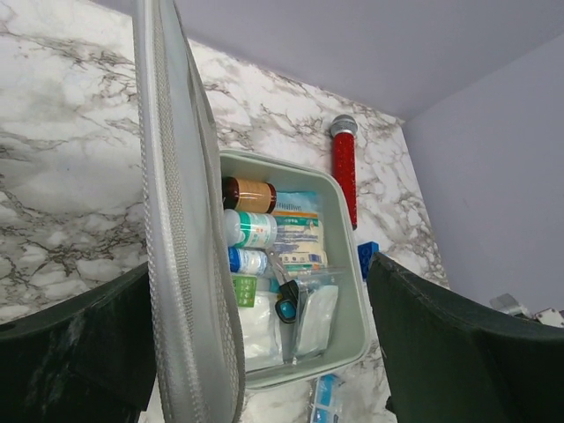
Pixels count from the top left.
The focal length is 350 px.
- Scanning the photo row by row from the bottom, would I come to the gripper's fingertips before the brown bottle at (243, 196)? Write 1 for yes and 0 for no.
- 1.
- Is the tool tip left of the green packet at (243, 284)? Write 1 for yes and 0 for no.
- 0
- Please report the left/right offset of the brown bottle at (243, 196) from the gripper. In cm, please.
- 4.3 centimetres to the left to line up with the brown bottle at (243, 196).
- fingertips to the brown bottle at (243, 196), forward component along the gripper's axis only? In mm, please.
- 209 millimetres along the approach axis.
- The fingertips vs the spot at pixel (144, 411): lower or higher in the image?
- The fingertips are higher in the image.
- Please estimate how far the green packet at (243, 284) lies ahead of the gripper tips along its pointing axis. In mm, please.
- Around 112 millimetres to go.
